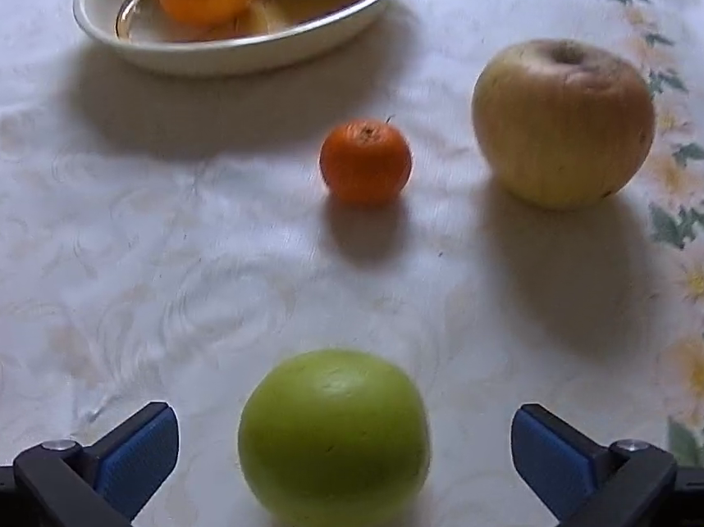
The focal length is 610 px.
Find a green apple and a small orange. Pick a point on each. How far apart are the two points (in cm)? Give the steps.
Green apple: at (334, 427), depth ~ 14.3 cm
Small orange: at (366, 161), depth ~ 22.3 cm
Difference in the image plane ~ 7.8 cm
Depth difference = 22.3 - 14.3 = 8.0 cm
Distance = sqrt(difference in the image plane**2 + depth difference**2) = sqrt(7.8**2 + 8.0**2) = 11.2 cm
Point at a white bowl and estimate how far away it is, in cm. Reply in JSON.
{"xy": [97, 5], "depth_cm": 31.2}
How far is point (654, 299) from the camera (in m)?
0.206
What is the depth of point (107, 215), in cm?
24.5
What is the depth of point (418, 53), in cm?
29.7
